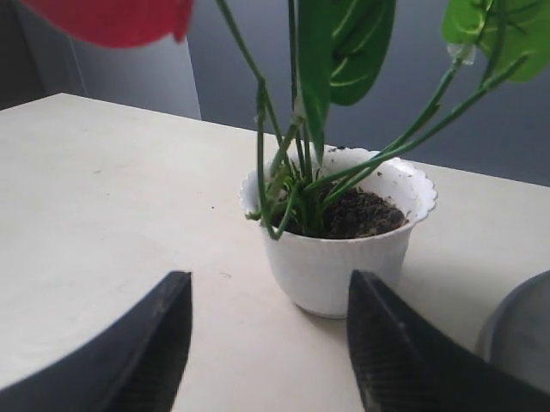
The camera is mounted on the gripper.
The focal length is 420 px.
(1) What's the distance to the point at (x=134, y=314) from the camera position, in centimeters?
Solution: 9.0 centimeters
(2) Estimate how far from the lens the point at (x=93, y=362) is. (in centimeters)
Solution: 7.2 centimeters
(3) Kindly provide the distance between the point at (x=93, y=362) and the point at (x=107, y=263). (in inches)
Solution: 12.1 inches
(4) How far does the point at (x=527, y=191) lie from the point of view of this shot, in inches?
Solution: 16.6 inches
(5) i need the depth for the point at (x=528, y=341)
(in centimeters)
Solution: 25.4 centimeters
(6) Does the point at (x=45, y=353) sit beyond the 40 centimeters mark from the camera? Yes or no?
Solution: no
